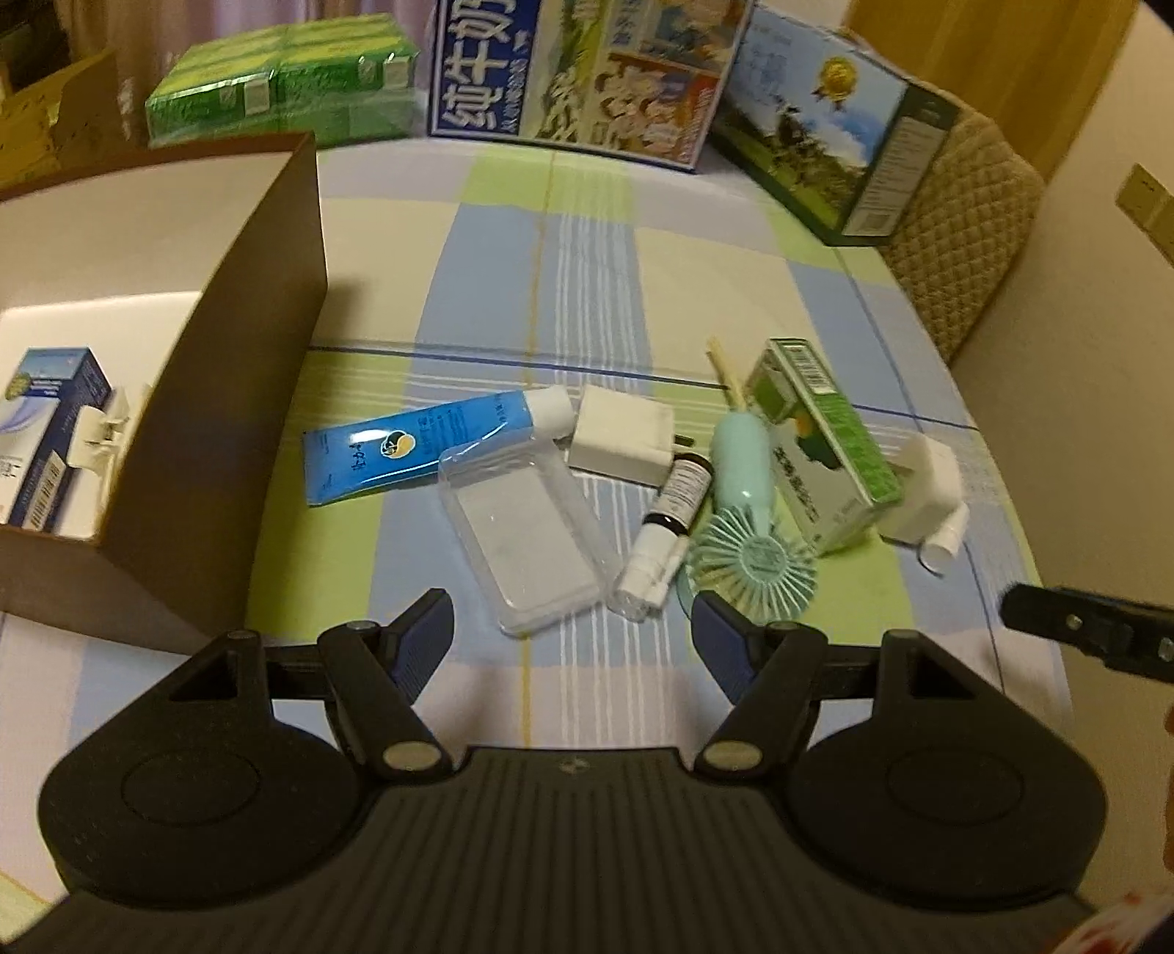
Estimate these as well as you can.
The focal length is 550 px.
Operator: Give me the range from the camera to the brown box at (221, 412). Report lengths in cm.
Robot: The depth is 17.8 cm.
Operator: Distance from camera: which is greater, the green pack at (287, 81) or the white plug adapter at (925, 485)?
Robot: The green pack lies farther out.
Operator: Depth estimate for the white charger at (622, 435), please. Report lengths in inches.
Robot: I'd say 10.8 in.
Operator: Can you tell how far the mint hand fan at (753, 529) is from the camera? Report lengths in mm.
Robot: 246 mm or so.
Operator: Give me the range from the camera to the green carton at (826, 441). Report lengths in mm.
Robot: The green carton at (826, 441) sits about 263 mm away.
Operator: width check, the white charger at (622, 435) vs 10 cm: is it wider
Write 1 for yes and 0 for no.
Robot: 0
